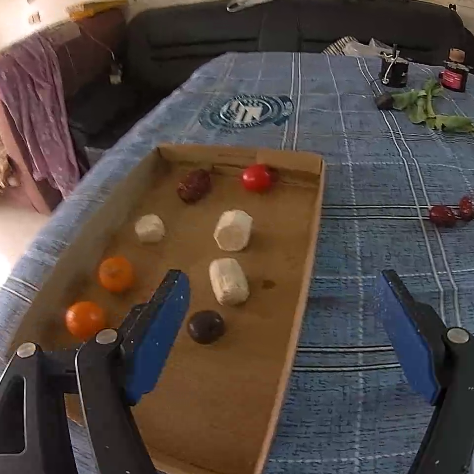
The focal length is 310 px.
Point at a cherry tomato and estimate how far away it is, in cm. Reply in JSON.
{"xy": [258, 178], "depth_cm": 31.8}
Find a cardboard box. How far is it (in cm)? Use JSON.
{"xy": [206, 424], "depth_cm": 15.2}
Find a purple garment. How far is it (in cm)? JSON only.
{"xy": [46, 115], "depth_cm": 103.7}
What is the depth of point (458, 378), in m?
0.054
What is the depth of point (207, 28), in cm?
131.4
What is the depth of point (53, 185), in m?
1.246
